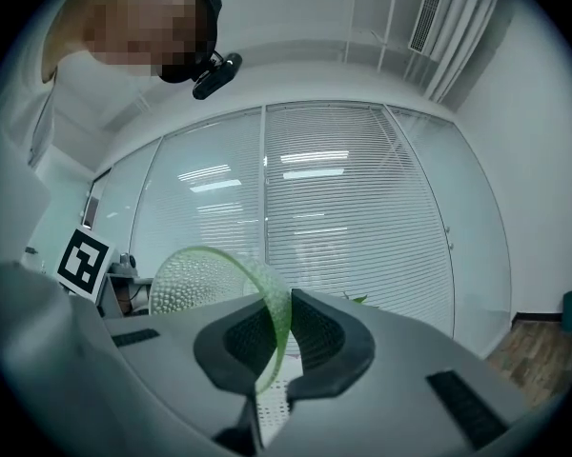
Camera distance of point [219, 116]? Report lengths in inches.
Roughly 39.7 inches
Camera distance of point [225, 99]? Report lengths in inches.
Roughly 42.9 inches
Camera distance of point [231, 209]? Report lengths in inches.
Roughly 30.8 inches
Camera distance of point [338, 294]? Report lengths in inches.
Roughly 24.0 inches
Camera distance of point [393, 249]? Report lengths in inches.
Roughly 24.4 inches
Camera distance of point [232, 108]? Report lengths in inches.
Roughly 40.1 inches
